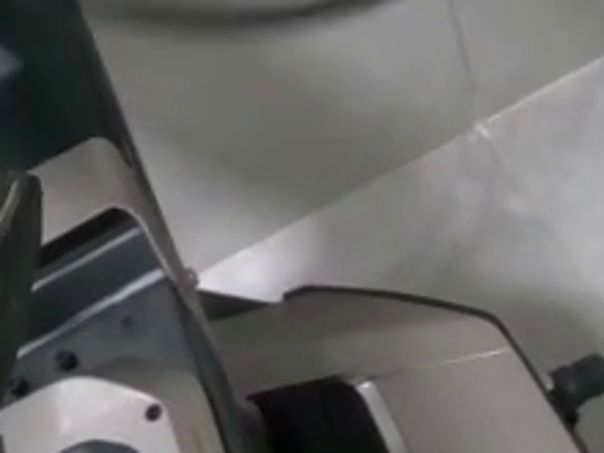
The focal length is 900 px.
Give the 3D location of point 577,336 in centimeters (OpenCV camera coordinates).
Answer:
(24.9, 9.9, 80.8)

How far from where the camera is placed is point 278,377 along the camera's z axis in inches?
24.49

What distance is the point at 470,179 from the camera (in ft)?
3.065

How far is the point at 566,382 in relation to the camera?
1.912ft

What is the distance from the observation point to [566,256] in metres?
0.854

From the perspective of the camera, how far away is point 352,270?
92.6 cm

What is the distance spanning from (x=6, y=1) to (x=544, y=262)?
54.8cm

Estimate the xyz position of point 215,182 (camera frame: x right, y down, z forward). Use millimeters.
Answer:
(-87, -44, 914)

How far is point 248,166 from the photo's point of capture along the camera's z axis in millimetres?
908

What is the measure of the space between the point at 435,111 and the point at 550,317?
0.249 meters

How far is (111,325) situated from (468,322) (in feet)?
0.869

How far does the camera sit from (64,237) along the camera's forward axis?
42.8 cm

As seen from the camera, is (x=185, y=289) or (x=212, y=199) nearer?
(x=185, y=289)

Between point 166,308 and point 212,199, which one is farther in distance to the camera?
point 212,199

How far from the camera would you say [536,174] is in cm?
91.2

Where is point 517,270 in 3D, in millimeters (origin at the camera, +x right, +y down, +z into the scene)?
(208, 42, 863)

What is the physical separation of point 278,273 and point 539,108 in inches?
12.94

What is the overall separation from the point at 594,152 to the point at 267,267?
35.8 centimetres

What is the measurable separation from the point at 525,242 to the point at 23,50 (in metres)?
0.538

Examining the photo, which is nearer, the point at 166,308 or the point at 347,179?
the point at 166,308

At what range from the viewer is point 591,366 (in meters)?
0.584
